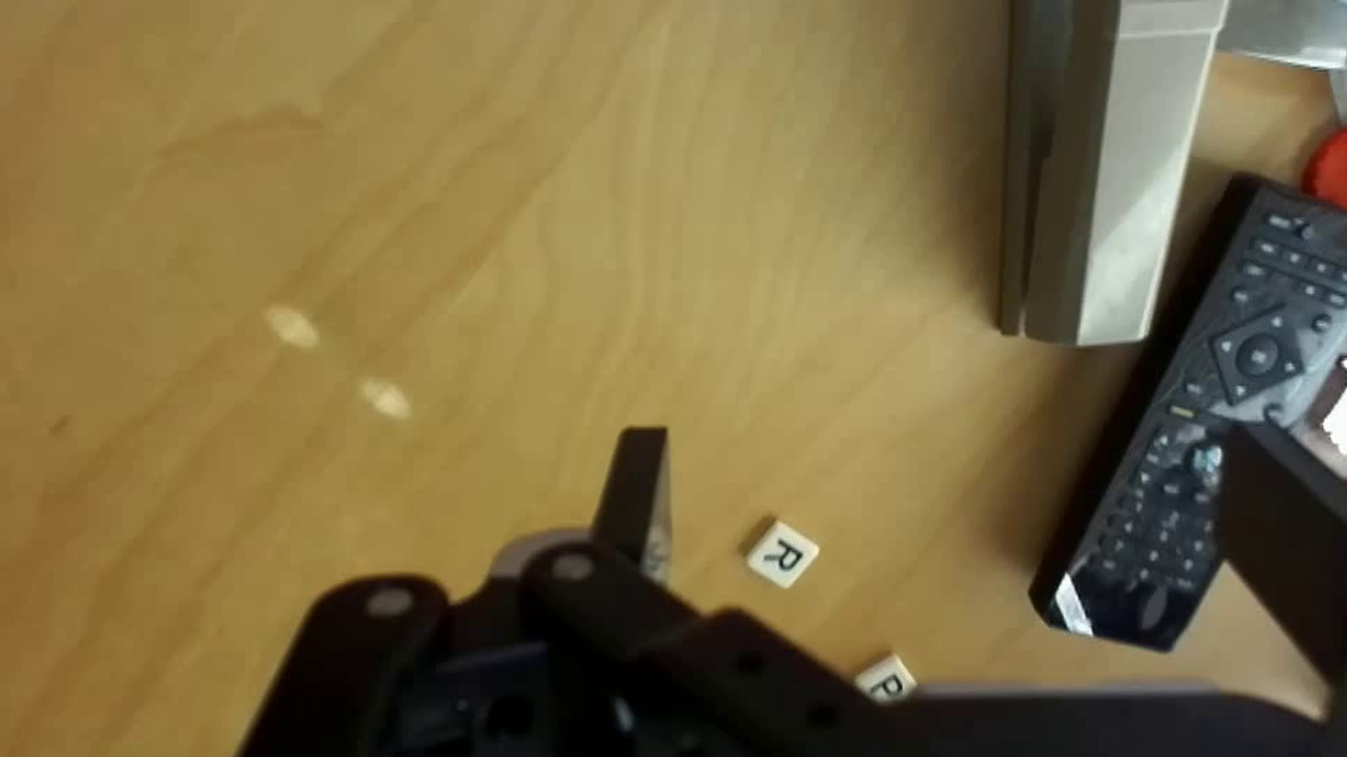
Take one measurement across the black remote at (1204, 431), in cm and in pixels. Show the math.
Physical size ≈ 15.9 cm
Endpoints: (1101, 638), (1319, 203)
Size in pixels = √((1319 - 1101)² + (638 - 203)²) = 487 px
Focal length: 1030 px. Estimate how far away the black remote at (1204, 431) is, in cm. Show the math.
Depth = focal length · physical size / size in pixels = 1030 · 15.9 / 487 = 33.6 cm
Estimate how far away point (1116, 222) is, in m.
0.301
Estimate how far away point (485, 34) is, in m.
0.283
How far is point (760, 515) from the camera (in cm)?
35.3
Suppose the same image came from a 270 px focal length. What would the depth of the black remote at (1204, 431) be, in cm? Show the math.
Depth = focal length · physical size / size in pixels = 270 · 15.9 / 487 = 8.8 cm
